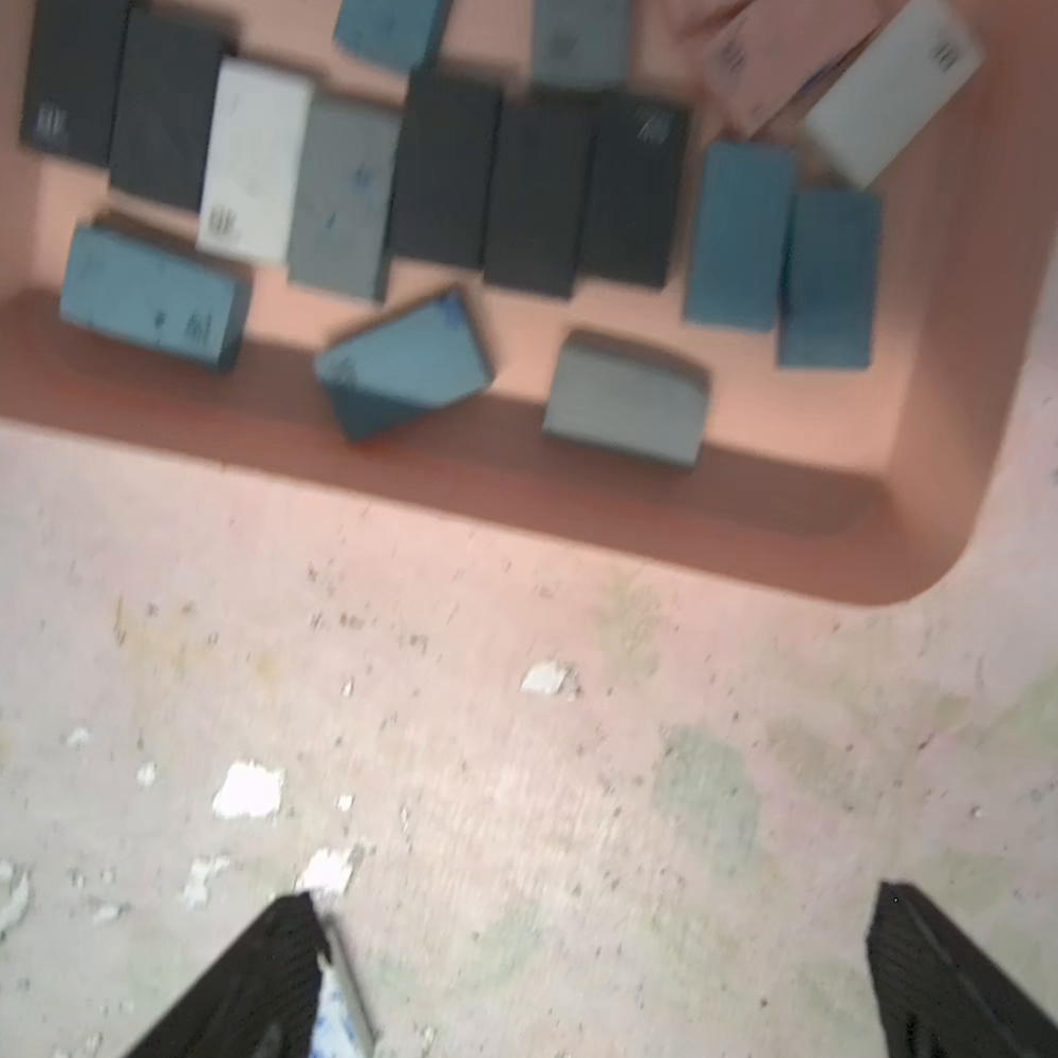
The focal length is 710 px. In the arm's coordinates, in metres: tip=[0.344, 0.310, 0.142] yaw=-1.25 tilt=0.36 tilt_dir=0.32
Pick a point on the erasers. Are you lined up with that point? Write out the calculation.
Erasers: at (442, 185)
Where the gripper would land: (578, 635)
Error right in the image: about -0.038 m
Error up in the image: about 0.121 m
Image right, in the arm's axes = (cos(yaw), sin(yaw)) = (cos(-1.25), sin(-1.25)) = (0.315, -0.949)
Image up, in the arm's axes = (-sin(yaw), cos(yaw)) = (0.949, 0.315)
Move = error right * image right + error up * image up = -0.038 * (0.315, -0.949) + 0.121 * (0.949, 0.315) = (0.103, 0.074) m
Target = tip + move = (0.344, 0.310) + (0.103, 0.074) = (0.447, 0.384) m
Distance to move = sqrt(0.103^2 + 0.074^2) = 0.127 m
Lined up (within 0.02 m)? 0.127 >= 0.02, so no
